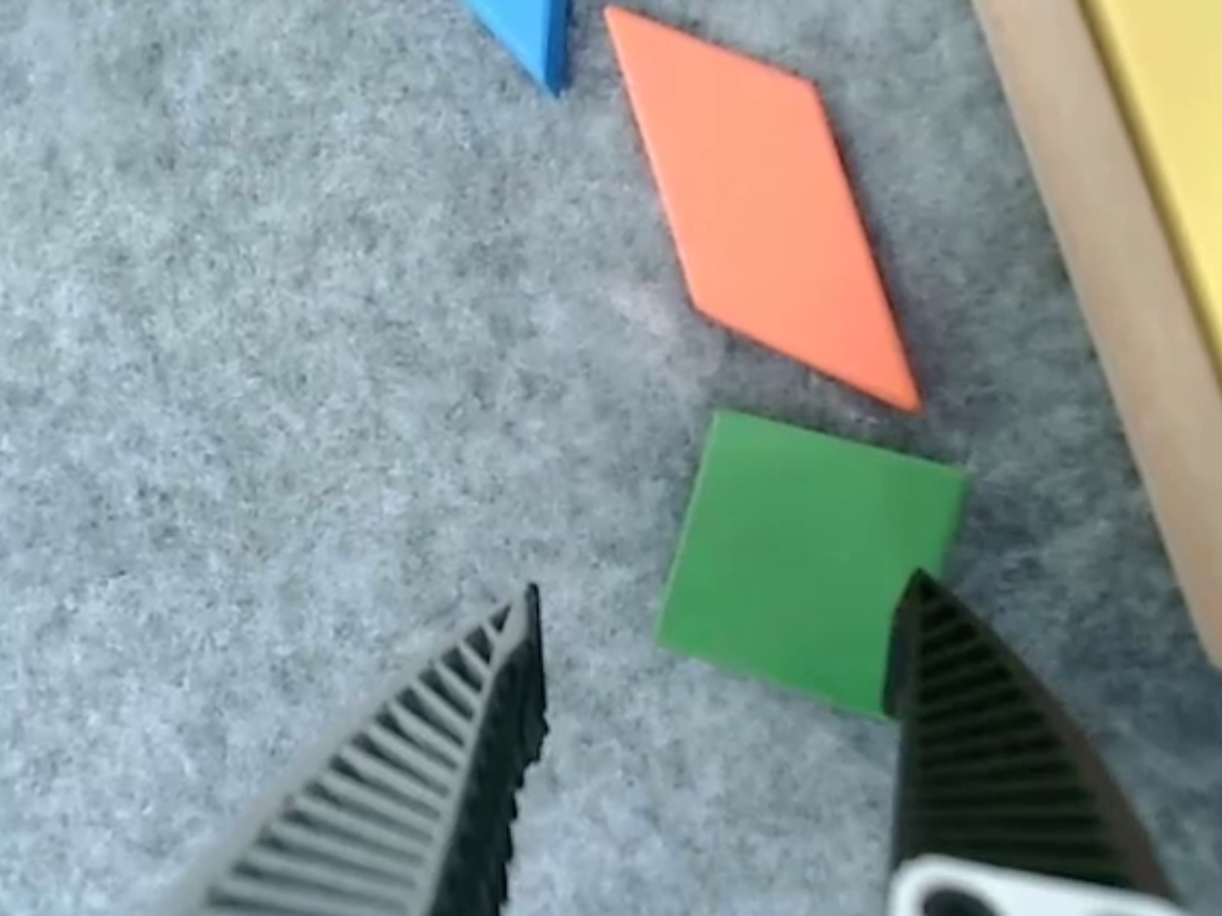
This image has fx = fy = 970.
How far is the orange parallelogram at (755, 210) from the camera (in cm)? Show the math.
Physical span ≈ 2.5 cm
Endpoints: (673, 237), (847, 181)
Apparent span = √((847 - 673)² + (237 - 181)²) = 183 px
Depth = focal length × physical span / apparent span = 970 × 2.5 / 183 = 13.3 cm
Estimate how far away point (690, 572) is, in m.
0.14
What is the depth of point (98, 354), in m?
0.18
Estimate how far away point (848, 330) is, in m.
0.13
